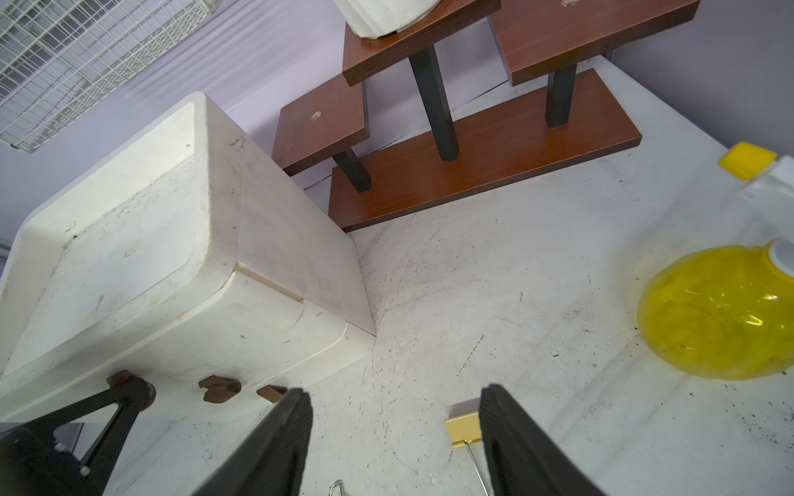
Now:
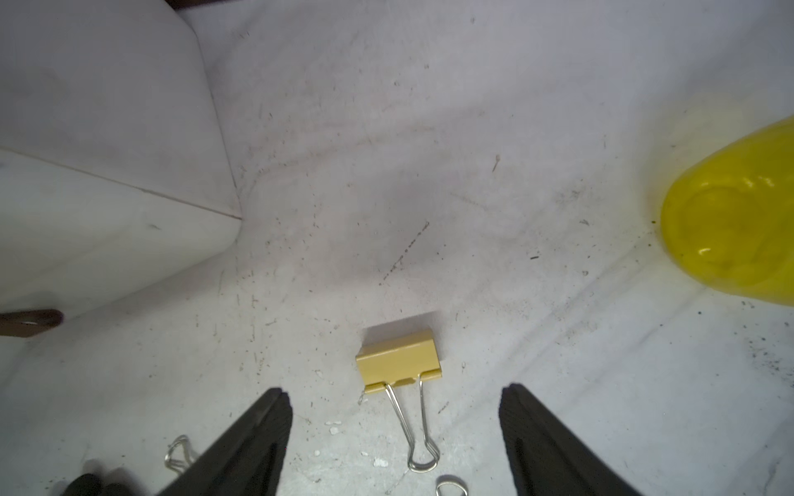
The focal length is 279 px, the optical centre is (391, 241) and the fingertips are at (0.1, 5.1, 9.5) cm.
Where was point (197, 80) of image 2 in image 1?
[356, 265]
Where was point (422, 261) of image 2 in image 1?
[482, 360]
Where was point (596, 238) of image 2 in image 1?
[597, 341]
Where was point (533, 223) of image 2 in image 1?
[551, 332]
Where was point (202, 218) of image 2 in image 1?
[362, 335]
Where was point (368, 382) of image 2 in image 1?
[454, 441]
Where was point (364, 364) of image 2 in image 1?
[450, 427]
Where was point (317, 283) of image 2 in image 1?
[419, 375]
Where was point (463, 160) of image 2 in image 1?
[500, 296]
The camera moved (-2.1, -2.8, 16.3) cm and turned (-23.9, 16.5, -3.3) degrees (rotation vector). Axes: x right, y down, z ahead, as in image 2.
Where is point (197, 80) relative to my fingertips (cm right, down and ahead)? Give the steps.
Same point in image 1: (356, 265)
Lens distortion: small
With the camera's turn undone = (356, 265) rotated by (23.9, -16.5, 3.3) degrees = (265, 136)
Shift in x = 265 - 197 = 68 px
Pixels from centre = 265 - 391 = -126 px
Depth = (focal length * move right - pixels from centre * move ahead) / shift = (279 * (-2.1) - (-126) * 16.3) / 68 = (-585.9 - (-2053.8)) / 68 = 1467.9 / 68 = 21.6 cm
Right of the camera: about -15.1 cm
Down from the camera: about -11.7 cm
Offset = (right, down, depth) - fingertips = (-15.1, -11.7, 21.6) - (0.1, 5.1, 9.5) = (-15.2, -16.8, 12.1) cm
Between the fingers? no
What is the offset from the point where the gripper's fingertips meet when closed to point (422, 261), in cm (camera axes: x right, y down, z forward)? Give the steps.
Same point in image 1: (482, 360)
Lens distortion: small
With the camera's turn undone = (482, 360) rotated by (23.9, -16.5, 3.3) degrees = (391, 236)
Shift in x = 391 - 422 = -31 px
Pixels from centre = 391 - 391 = 0 px
Depth = (focal length * move right - pixels from centre * move ahead) / shift = (279 * (-2.1) - 0 * 16.3) / (-31) = (-585.9 - 0) / (-31) = -585.9 / (-31) = 18.9 cm
Right of the camera: about 2.1 cm
Down from the camera: about 1.2 cm
Offset = (right, down, depth) - fingertips = (2.1, 1.2, 18.9) - (0.1, 5.1, 9.5) = (2.0, -3.9, 9.4) cm
Between the fingers? no
